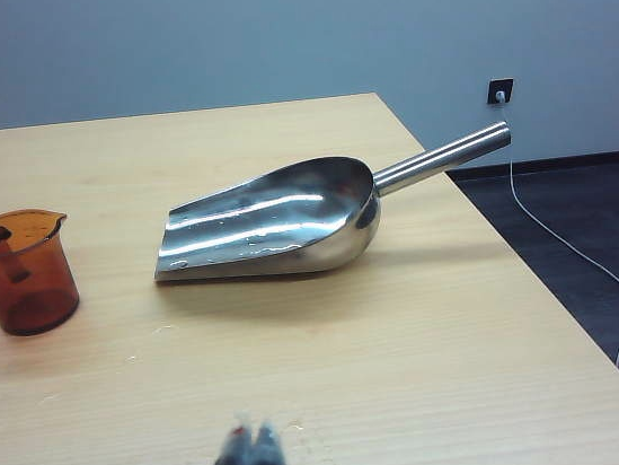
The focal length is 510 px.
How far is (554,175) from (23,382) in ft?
7.06

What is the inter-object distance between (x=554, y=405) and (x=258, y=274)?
0.19m

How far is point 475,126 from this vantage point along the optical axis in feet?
6.56

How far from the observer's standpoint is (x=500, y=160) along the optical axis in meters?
2.08

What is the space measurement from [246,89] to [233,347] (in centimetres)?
157.7

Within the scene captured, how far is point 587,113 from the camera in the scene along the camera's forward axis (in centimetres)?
203.3

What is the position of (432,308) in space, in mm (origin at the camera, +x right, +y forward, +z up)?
(78, 327, -48)

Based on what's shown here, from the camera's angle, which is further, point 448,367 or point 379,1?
point 379,1

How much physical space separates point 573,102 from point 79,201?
6.589ft

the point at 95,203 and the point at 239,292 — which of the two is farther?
the point at 95,203

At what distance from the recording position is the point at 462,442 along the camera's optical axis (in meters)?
0.24

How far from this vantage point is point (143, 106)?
5.703ft

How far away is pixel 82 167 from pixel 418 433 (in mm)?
445

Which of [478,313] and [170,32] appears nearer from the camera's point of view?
[478,313]

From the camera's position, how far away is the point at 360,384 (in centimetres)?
27.7

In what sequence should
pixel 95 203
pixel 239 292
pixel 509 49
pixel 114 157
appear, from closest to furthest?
pixel 239 292
pixel 95 203
pixel 114 157
pixel 509 49

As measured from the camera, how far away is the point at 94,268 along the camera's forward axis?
15.02 inches

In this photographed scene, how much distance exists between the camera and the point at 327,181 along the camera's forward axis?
0.40 metres

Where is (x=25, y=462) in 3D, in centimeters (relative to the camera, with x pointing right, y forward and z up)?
(-13.6, 24.4, -11.0)

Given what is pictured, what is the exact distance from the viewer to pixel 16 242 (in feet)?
1.05

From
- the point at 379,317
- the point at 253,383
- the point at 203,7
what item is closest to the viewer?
the point at 253,383

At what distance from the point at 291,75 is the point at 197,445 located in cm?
165.2

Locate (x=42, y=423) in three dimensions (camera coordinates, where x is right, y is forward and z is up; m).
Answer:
(-0.138, 0.263, -0.099)
